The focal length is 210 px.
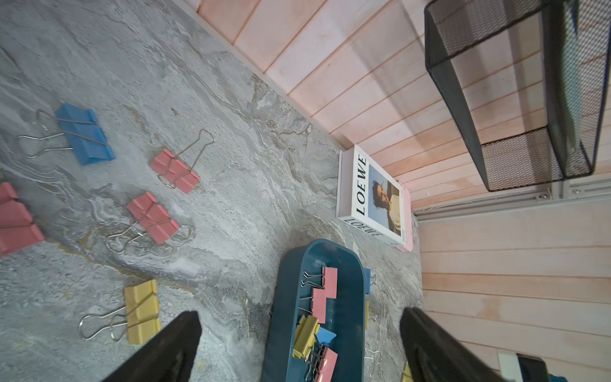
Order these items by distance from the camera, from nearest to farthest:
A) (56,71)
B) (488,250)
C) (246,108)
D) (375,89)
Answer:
(56,71)
(246,108)
(375,89)
(488,250)

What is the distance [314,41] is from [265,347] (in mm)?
462

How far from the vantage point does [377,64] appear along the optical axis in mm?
390

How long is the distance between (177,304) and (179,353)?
197 mm

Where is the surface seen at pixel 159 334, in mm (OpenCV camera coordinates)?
(-51, 47, 77)

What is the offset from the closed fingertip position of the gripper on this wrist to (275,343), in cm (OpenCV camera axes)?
(-3.3, 13.3, 18.8)

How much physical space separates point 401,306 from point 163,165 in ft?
2.140

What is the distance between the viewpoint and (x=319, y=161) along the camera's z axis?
18.35 inches

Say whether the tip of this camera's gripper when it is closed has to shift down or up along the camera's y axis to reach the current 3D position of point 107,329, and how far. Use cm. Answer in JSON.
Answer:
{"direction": "down", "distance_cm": 6.7}

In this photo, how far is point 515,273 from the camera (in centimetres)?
63.7

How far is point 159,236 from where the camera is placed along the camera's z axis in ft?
0.755

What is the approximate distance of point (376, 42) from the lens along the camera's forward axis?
36.0cm

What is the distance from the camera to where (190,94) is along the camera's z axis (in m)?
0.298

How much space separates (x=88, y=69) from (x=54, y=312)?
0.224m

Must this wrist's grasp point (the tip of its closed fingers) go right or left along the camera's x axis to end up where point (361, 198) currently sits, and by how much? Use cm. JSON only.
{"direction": "right", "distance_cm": 13.7}

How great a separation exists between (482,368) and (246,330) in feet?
0.944

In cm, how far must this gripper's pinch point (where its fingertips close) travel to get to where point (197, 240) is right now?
21.5

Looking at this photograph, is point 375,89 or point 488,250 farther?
point 488,250

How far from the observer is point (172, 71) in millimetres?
287

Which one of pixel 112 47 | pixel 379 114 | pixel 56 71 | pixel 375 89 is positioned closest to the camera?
pixel 56 71

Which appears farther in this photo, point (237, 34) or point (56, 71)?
point (237, 34)

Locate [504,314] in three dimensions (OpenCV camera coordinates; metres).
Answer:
(0.598, 0.325, 0.624)

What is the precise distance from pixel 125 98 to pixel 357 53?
354mm

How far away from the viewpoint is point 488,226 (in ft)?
2.342

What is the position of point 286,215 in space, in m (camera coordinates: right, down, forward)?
(-0.023, 0.034, 0.374)

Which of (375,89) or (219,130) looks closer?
(219,130)

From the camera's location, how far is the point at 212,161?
301 mm
